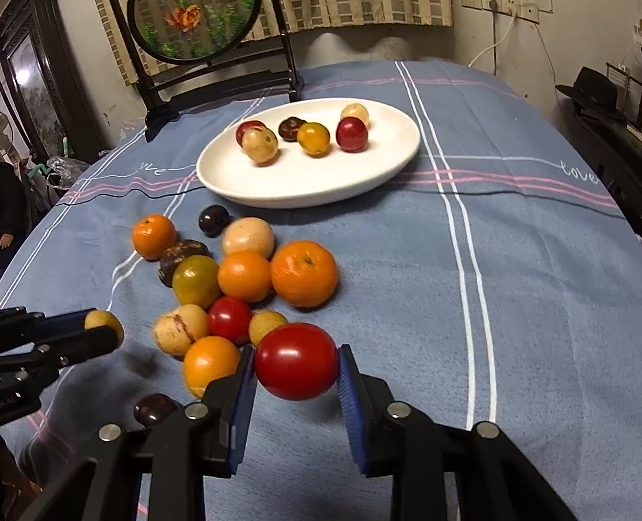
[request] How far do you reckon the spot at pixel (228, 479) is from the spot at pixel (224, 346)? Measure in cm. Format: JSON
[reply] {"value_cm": 8.1}
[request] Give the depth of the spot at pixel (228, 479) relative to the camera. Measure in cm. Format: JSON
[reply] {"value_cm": 12.9}
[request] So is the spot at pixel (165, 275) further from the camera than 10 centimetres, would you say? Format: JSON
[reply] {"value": true}
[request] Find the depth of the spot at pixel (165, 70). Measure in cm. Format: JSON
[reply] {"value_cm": 101.0}
